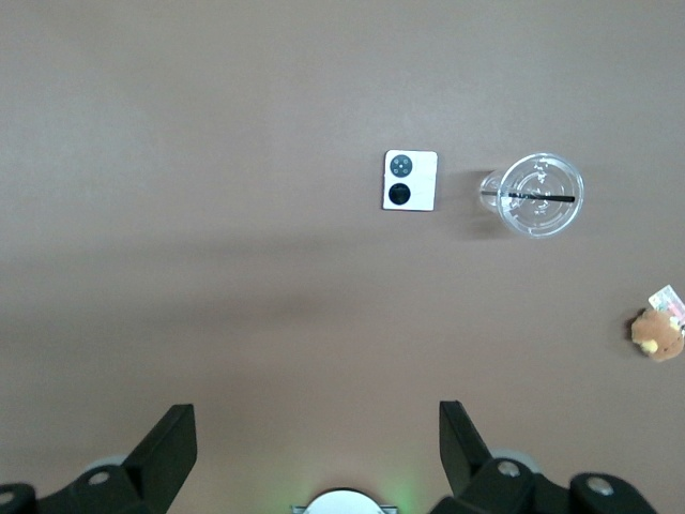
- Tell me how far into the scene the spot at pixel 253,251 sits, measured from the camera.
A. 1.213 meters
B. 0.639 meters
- B.
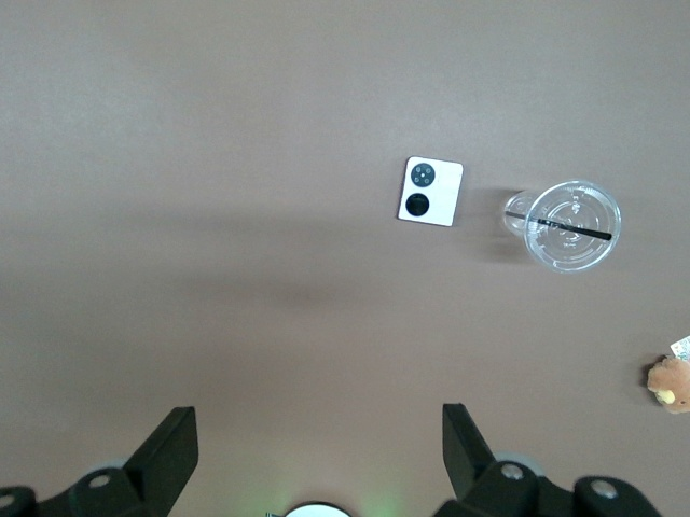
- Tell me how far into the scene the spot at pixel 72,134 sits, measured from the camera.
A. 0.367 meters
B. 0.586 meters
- B.
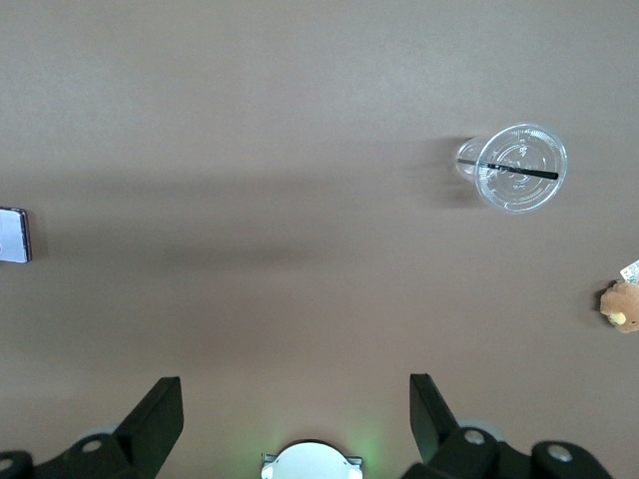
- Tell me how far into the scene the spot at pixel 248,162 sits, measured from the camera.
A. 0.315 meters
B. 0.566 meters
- B.
